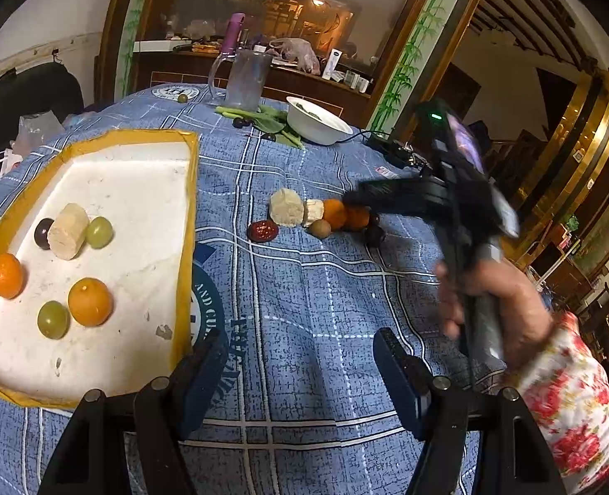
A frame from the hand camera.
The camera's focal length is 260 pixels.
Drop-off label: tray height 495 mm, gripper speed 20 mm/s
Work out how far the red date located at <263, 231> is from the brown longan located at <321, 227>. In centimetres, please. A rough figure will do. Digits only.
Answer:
6
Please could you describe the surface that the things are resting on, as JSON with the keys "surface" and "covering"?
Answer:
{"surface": "table", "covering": "blue patterned tablecloth"}
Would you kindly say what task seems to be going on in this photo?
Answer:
Someone seems to be using hand-held grippers to pick up or sort small fruits and other food pieces on a table.
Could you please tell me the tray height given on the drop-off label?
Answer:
The tray height given on the label is 495 mm.
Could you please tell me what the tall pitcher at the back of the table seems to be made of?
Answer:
It seems to be made of clear glass or plastic.
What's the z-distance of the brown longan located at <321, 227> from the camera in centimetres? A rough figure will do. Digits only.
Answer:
26
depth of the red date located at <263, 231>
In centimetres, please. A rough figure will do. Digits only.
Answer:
23
